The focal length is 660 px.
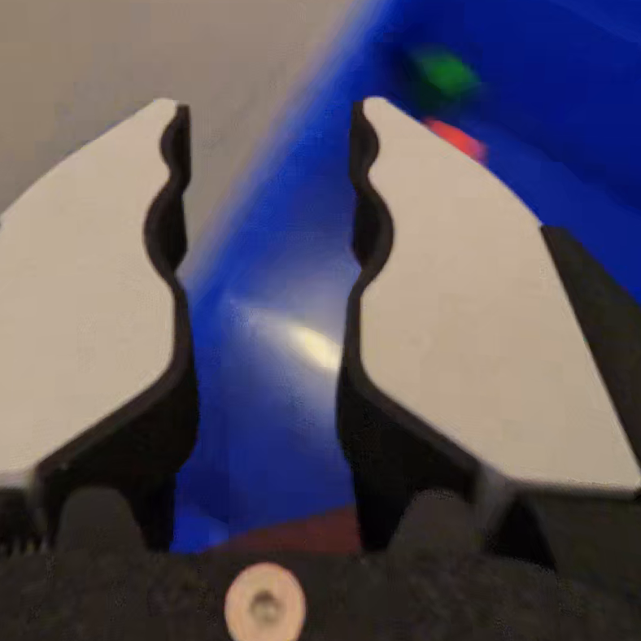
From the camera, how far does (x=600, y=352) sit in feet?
0.263

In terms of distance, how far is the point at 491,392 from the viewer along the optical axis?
0.075 meters

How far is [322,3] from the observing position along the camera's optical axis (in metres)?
0.358

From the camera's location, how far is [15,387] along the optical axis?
7.2cm

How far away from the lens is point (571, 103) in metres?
0.345

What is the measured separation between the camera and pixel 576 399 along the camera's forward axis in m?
0.076

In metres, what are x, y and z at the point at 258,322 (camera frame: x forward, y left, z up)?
(0.297, 0.028, 0.002)

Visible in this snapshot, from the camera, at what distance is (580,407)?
0.075m

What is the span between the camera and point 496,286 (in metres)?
0.086

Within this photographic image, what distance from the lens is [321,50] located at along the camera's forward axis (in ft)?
1.143
